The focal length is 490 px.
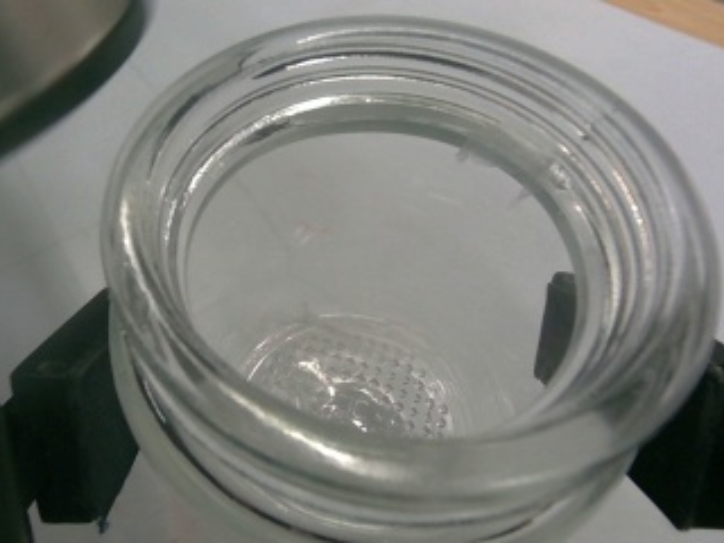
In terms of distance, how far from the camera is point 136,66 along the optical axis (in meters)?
0.320

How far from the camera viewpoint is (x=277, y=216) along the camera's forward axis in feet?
0.747

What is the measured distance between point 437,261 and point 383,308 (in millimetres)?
38

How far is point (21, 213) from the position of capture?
0.796ft

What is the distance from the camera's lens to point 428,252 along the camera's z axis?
8.85 inches

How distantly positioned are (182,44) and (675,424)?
1.188 feet

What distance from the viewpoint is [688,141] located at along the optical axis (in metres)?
0.278

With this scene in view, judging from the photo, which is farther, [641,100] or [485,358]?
[641,100]

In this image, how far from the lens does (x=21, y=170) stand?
0.261 m

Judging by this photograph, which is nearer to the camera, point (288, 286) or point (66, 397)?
point (66, 397)

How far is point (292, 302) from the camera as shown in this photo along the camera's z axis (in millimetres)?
197

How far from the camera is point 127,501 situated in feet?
0.540

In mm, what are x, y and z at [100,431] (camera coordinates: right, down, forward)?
(-37, 23, 66)

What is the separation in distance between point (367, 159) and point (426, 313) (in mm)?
94

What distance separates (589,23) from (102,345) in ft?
1.254

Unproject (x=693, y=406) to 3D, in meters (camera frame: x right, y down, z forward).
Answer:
(0.047, 0.019, 0.074)
